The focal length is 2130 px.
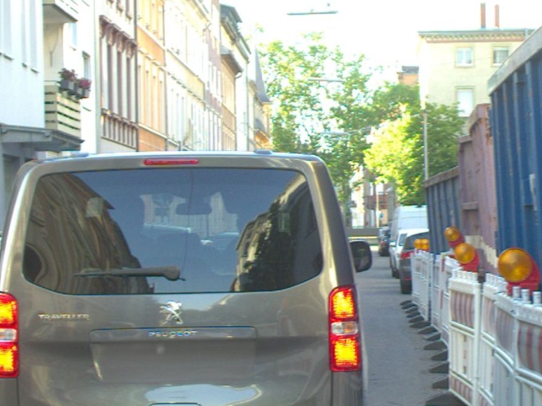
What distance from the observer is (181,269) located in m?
9.79

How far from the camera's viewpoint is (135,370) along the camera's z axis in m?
9.70

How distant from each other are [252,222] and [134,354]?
2.65 ft

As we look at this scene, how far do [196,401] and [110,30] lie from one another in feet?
156

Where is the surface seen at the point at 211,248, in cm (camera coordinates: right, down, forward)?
(-27, 21, 978)

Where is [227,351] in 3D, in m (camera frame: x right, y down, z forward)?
(-0.20, 0.68, 9.77)

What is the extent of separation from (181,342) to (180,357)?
0.30 feet

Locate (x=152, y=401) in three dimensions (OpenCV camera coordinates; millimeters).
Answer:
(-542, 903, 9728)

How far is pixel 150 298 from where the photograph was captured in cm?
972

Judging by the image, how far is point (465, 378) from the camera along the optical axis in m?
20.4

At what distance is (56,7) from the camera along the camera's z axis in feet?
154

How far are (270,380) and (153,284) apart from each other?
696 mm

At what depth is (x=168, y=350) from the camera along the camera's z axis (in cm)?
975

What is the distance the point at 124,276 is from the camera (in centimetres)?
983

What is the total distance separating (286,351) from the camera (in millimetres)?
9757

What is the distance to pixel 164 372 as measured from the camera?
9.57 meters

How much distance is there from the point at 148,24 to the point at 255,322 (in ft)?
188

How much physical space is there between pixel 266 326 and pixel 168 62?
6422cm
